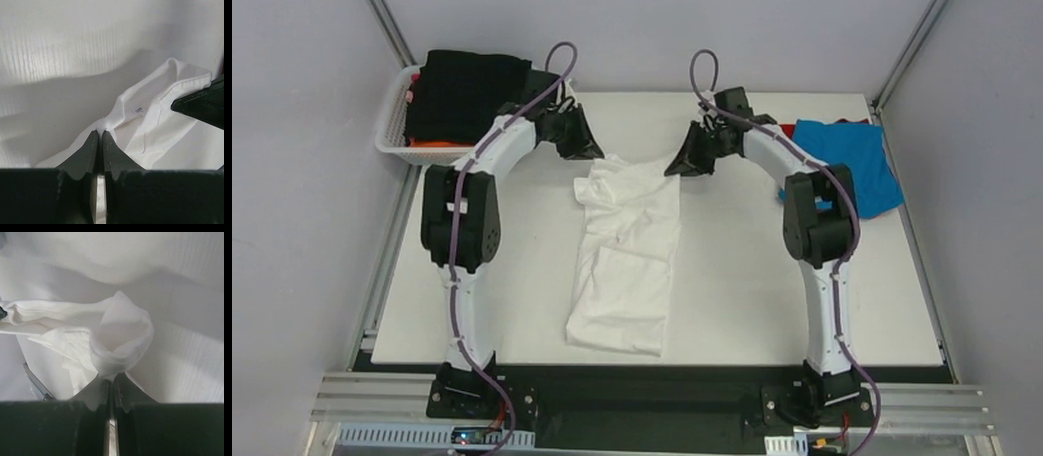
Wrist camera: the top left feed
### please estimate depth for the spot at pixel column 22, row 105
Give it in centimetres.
19.3 centimetres

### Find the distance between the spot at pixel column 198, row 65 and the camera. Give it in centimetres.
37.9 centimetres

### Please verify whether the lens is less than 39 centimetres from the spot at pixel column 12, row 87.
Yes

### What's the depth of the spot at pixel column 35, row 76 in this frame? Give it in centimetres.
19.1 centimetres

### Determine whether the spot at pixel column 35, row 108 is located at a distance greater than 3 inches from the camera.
Yes

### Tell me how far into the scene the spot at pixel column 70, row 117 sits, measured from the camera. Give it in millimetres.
230 millimetres

